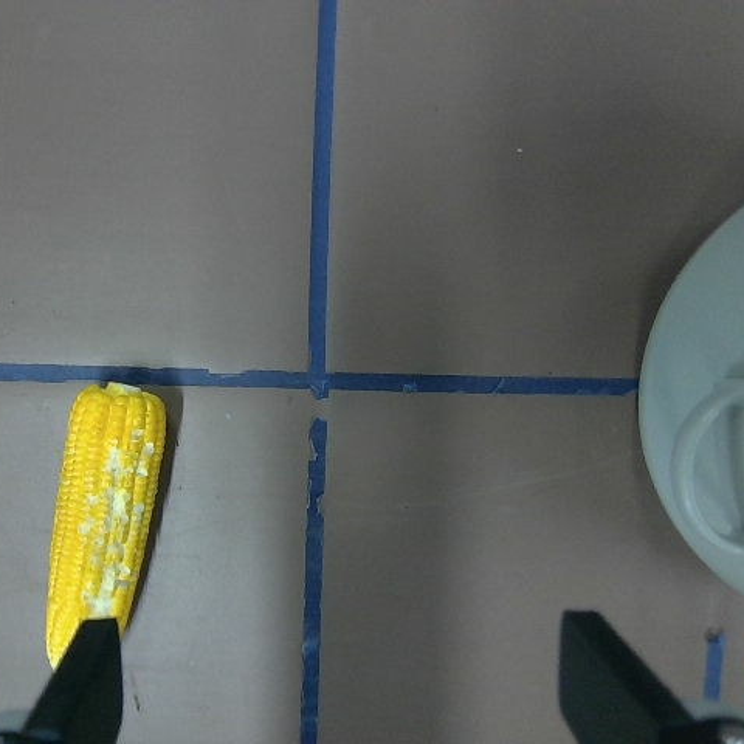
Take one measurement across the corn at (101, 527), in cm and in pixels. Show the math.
Physical span ≈ 4.5 cm
Edge pixels: (54, 520), (146, 535)
Span in pixels = √((146 - 54)² + (535 - 520)²) = 93 px
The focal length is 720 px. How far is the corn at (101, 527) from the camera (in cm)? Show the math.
Distance from the camera = focal length × physical span / span in pixels = 720 × 4.5 / 93 = 34.8 cm
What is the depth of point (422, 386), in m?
0.38
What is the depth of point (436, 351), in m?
0.38
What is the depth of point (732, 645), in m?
0.38
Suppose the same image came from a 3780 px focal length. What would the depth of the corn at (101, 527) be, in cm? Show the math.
Distance from the camera = focal length × physical span / span in pixels = 3780 × 4.5 / 93 = 182.9 cm
